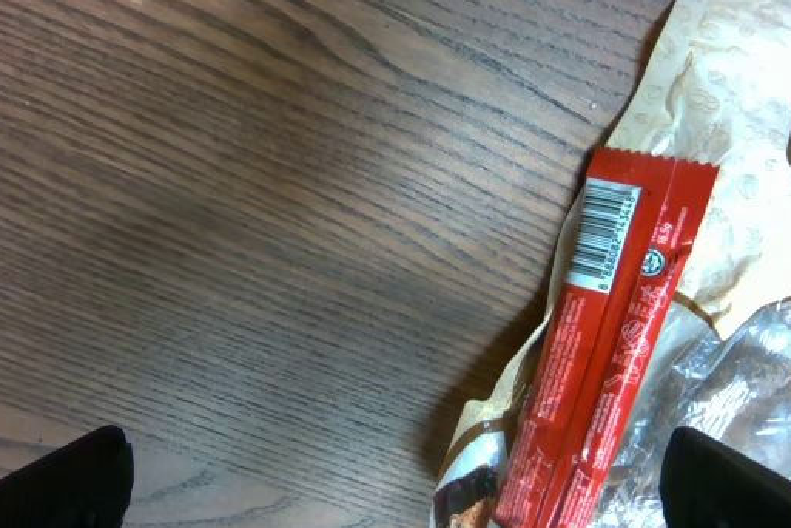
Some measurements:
[INFO] the barcode seen at <609, 198> breadth: 1.3 cm
[INFO] length estimate for the barcode seen at <609, 198>: 3.2 cm
[INFO] the red bar wrapper seen at <646, 192> z distance from camera: 14.4 cm
[INFO] the barcode seen at <609, 198> z distance from camera: 14.9 cm
